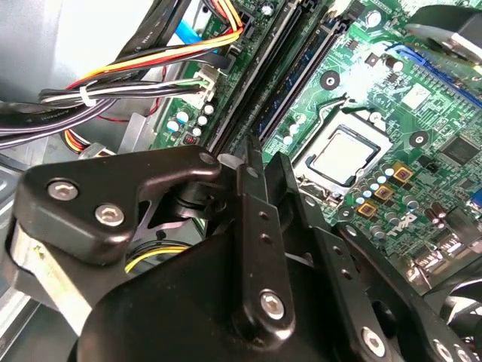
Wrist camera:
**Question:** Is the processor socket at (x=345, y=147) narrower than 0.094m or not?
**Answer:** Yes

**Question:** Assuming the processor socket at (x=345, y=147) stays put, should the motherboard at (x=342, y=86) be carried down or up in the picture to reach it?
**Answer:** Down

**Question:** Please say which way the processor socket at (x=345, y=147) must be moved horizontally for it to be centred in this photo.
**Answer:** Left

